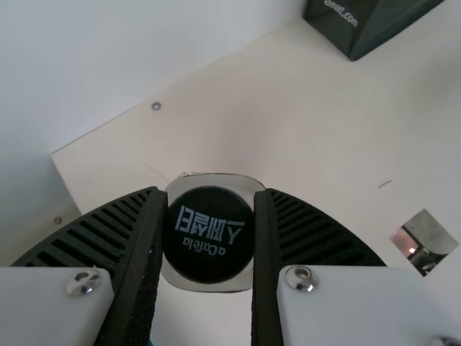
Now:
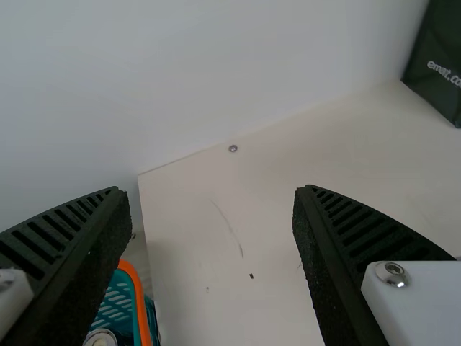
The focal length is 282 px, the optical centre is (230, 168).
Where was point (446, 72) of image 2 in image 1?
[341, 9]
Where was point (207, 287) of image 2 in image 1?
hidden
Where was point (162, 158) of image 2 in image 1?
[76, 130]
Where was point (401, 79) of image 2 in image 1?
[303, 16]
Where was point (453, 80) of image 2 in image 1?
[346, 17]
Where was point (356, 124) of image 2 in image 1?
[271, 65]
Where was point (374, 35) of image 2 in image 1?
out of view
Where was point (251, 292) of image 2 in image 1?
hidden
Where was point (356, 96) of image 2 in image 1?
[266, 36]
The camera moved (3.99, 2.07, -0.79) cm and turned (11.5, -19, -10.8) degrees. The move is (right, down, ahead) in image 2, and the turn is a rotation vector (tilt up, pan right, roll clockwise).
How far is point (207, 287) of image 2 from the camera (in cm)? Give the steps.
Same point in image 1: hidden, so can't triangulate
Depth ≈ 35.3 cm
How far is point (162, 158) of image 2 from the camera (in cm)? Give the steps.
Same point in image 1: (76, 130)
Lens distortion: small
With the camera's turn undone = (76, 130) rotated by (-11.5, 19, 10.8) degrees = (186, 171)
Parallax in x = 186 - 162 = 24 px
Pixels from centre = 186 - 230 = -44 px
Depth = (focal length · move right - pixels from centre · move ahead) / parallax = (282 · 3.99 - (-44) · (-0.79)) / 24 = (1125.18 - 34.76) / 24 = 1090.42 / 24 = 45.4 cm
